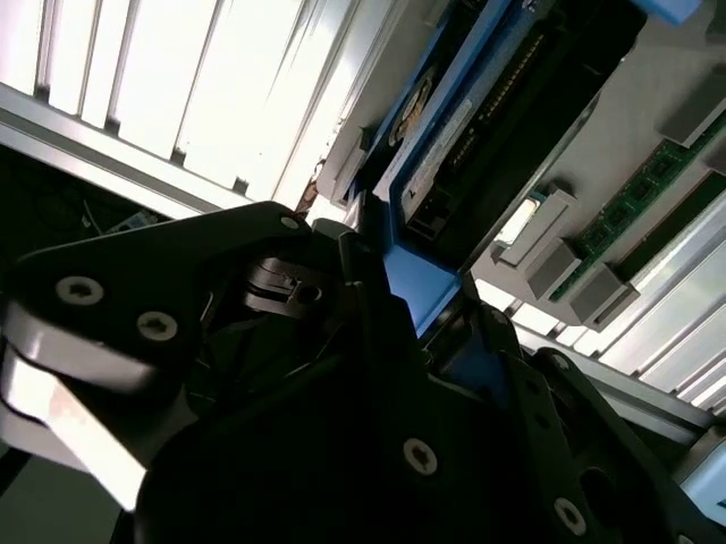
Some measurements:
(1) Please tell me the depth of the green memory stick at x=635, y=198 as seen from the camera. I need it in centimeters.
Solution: 24.2 cm from the camera.
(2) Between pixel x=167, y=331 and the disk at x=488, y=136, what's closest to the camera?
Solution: Should be pixel x=167, y=331.
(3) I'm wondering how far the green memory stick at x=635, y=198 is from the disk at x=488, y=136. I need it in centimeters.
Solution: 17.1 cm or so.
